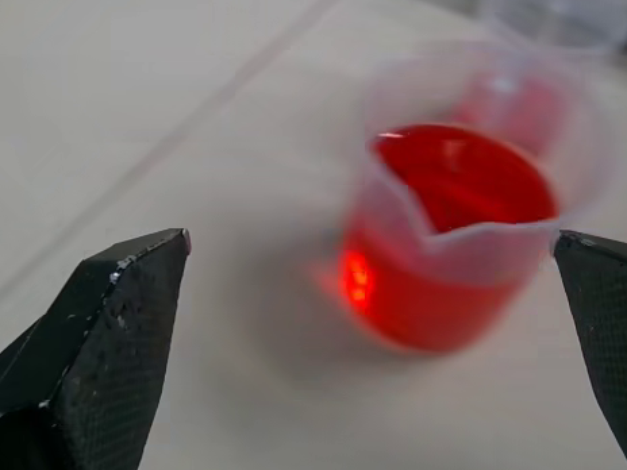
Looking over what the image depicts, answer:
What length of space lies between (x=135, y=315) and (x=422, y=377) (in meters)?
0.181

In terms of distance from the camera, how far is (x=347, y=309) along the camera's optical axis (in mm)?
255

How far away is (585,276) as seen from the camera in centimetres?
8.9

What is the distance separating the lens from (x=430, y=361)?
0.239 meters

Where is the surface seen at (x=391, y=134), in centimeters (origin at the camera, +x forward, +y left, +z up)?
(22.8, -3.4, 4.4)

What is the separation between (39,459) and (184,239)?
0.045 metres

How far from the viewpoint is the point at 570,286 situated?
0.311ft

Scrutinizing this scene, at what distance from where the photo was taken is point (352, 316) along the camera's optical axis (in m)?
0.253

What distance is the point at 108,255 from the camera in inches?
3.14

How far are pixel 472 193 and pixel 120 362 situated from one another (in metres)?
0.196

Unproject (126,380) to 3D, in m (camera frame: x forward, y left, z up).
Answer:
(0.073, 0.025, -0.020)

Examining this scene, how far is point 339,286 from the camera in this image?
261mm

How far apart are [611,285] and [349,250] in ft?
0.485

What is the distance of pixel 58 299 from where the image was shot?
7.0 cm

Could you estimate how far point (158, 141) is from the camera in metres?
0.313

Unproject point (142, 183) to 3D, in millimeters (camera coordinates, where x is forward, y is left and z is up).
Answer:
(294, 94, 29)

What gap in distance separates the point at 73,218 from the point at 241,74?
0.144 meters

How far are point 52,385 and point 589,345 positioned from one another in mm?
82
